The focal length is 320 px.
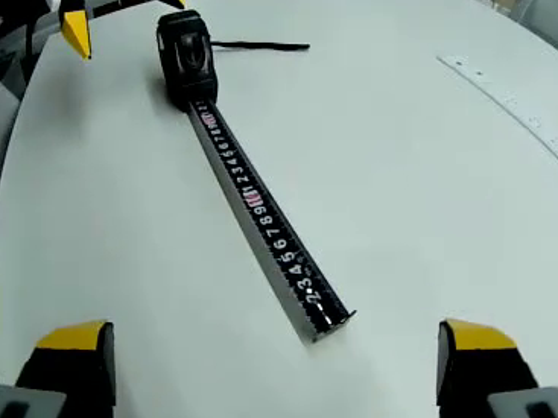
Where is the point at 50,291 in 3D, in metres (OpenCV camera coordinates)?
(-0.157, 0.062, 0.178)

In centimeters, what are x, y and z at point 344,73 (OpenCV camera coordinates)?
(7.4, -15.1, 33.5)

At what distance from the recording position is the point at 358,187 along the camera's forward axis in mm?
240

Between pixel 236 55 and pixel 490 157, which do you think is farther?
pixel 236 55

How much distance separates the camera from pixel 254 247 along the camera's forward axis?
0.206m

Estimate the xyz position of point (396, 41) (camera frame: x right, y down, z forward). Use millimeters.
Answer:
(172, -239, 400)

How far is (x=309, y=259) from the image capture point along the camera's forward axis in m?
0.192

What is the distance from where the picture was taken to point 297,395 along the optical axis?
0.155 meters

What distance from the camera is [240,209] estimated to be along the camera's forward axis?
0.728ft

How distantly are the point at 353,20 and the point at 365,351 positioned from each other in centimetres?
47.3

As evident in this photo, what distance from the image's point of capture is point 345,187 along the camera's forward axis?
23.9 cm

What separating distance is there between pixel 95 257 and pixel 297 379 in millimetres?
153

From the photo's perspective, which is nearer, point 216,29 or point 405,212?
point 405,212

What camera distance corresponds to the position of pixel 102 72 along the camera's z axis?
0.338 m

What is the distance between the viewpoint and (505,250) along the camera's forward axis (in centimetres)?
20.7

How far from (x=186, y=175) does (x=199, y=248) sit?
6.6 cm

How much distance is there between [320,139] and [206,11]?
0.355 meters

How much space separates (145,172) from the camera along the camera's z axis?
0.243 metres

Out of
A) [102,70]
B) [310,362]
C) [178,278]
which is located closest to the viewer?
[310,362]

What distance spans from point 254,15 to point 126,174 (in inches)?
13.62

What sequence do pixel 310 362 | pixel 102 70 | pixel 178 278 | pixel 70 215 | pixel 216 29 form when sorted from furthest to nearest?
pixel 216 29 > pixel 102 70 > pixel 70 215 > pixel 178 278 > pixel 310 362

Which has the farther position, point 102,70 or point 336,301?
point 102,70

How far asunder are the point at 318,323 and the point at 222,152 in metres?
0.143
